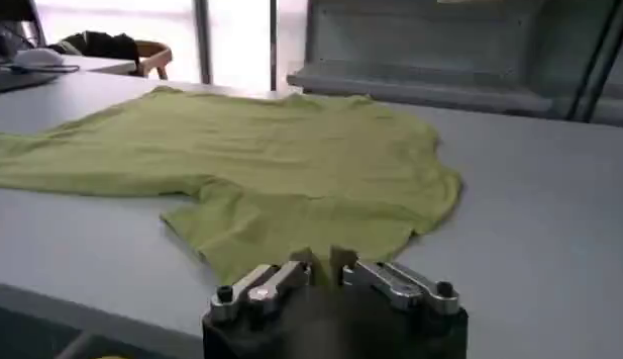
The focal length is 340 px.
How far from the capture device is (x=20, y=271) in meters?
0.217

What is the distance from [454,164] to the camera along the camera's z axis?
0.407 metres

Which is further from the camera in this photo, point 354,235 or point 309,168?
point 309,168

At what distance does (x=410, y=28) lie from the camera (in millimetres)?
1409

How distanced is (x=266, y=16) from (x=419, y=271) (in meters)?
1.811

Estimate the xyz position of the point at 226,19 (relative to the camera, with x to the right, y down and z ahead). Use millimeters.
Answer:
(-462, -868, 1838)

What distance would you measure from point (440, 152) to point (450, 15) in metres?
1.169

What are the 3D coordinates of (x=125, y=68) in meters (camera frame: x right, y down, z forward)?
(-0.546, -0.326, 0.990)

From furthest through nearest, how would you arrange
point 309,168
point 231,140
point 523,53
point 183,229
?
point 523,53, point 231,140, point 309,168, point 183,229

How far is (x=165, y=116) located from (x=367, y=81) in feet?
2.741

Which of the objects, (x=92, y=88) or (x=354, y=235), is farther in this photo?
(x=92, y=88)

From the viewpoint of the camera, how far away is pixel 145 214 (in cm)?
28.1

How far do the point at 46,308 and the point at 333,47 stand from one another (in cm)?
150.6

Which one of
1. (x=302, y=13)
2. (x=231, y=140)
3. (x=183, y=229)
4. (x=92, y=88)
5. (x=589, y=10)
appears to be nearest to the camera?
(x=183, y=229)

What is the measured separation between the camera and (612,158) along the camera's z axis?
1.486 feet

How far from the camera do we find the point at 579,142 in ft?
1.661

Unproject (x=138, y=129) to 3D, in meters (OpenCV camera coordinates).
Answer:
(-0.239, -0.068, 0.465)

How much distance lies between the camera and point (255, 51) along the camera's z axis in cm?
185.9

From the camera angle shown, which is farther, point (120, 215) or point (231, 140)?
point (231, 140)

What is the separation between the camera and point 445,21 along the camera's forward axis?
136.4 centimetres

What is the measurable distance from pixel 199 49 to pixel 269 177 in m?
1.853

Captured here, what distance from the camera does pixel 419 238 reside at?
26.9cm

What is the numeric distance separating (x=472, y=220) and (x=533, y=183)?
5.28 inches
